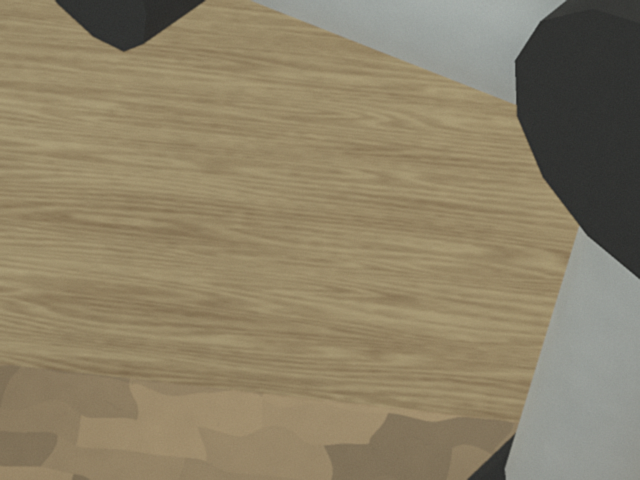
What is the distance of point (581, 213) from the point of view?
1.195 feet

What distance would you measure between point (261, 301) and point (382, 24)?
1.237 meters

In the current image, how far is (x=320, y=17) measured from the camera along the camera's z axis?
402 mm

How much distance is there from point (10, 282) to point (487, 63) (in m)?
1.325

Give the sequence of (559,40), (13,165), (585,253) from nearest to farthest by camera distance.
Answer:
(559,40) < (585,253) < (13,165)

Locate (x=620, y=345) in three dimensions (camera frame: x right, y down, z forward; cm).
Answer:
(9.4, 3.3, 42.4)

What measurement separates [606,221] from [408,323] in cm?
124.3

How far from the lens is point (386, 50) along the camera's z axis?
1.295 feet

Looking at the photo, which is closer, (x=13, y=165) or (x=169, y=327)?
(x=169, y=327)

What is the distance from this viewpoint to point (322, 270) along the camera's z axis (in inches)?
64.19

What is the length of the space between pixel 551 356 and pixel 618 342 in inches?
2.23

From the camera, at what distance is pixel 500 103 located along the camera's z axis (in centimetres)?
175.9

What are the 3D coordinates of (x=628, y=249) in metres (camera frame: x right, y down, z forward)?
(0.081, 0.003, 0.358)

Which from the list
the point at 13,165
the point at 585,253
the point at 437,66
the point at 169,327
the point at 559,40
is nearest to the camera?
the point at 559,40

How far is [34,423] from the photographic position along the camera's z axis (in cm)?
80.8

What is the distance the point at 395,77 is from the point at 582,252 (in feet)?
4.507

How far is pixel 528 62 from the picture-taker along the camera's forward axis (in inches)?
13.36

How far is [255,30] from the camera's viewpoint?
5.959 feet

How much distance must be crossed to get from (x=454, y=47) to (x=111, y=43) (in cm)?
14.3

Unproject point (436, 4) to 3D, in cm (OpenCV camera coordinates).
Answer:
(3.1, -6.3, 36.3)

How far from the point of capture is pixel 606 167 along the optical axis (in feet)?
1.121

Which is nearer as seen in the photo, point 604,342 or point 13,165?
point 604,342
